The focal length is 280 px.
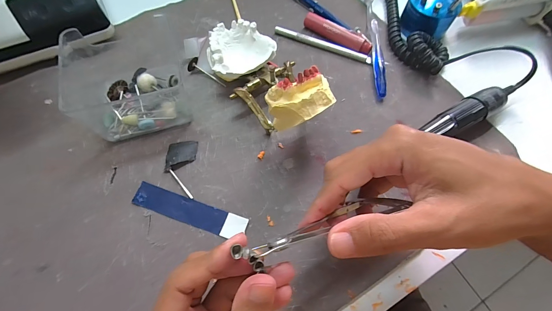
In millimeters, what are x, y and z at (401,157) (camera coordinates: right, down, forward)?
(71, 1, 156)

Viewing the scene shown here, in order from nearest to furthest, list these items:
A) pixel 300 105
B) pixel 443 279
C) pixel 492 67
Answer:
pixel 300 105
pixel 492 67
pixel 443 279

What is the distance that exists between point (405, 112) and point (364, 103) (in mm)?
43

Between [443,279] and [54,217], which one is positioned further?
[443,279]

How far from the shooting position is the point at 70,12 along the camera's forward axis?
0.277 meters

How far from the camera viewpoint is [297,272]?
0.225 metres

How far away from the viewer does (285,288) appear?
0.156 meters

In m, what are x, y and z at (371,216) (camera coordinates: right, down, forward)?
(0.051, 0.032, 0.147)

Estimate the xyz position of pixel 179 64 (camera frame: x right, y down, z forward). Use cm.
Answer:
(-11.0, -10.3, 31.5)

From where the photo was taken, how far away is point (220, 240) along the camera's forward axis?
233 millimetres

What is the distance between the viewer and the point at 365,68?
1.053 feet

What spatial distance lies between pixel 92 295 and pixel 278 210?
6.31 inches

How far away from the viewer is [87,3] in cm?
28.3

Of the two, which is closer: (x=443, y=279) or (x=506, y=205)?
(x=506, y=205)

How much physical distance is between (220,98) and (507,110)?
0.312 m

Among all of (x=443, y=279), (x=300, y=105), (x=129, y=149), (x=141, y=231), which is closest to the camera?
(x=300, y=105)

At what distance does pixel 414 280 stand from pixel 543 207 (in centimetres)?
11.8

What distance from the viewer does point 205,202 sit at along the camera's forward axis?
9.70 inches

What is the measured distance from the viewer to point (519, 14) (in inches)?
14.19

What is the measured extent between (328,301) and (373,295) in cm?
3.8

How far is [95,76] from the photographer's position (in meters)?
0.287

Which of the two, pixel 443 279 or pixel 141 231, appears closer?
pixel 141 231

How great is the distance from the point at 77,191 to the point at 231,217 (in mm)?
141
